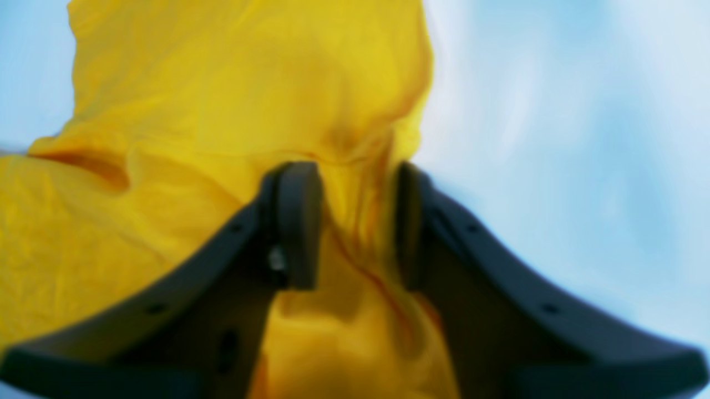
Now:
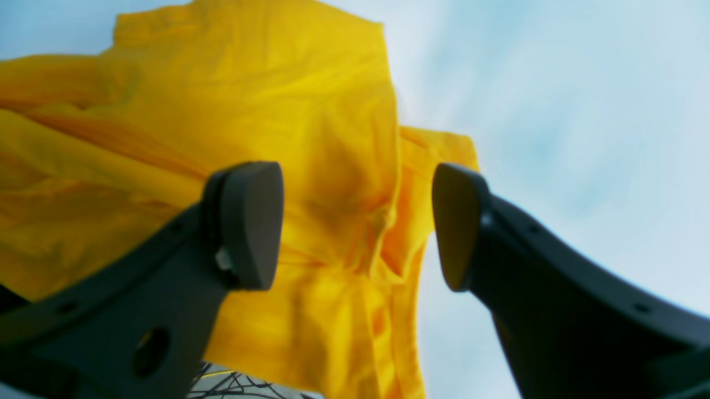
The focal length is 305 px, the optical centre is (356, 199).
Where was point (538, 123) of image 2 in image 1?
out of view
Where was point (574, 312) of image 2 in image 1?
on the gripper
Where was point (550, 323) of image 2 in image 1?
on the gripper
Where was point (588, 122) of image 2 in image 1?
out of view
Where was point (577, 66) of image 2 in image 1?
out of view
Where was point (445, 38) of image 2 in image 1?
out of view
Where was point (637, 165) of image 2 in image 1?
out of view
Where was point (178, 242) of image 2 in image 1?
on the gripper
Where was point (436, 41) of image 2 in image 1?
out of view
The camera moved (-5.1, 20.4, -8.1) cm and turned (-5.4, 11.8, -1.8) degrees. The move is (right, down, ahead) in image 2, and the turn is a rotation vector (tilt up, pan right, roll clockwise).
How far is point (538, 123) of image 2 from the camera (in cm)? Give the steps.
Same point in image 1: out of view, so can't triangulate
Estimated depth ≈ 21.1 cm
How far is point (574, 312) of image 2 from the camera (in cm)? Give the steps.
Same point in image 1: it moves with the camera, so can't triangulate
Estimated depth ≈ 5.6 cm
